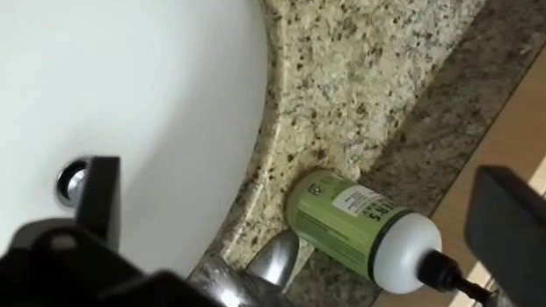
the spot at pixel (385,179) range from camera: 66 cm
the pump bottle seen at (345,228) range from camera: 56 cm
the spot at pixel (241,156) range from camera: 58 cm
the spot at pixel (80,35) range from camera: 41 cm
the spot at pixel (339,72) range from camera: 60 cm
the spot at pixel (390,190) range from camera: 66 cm
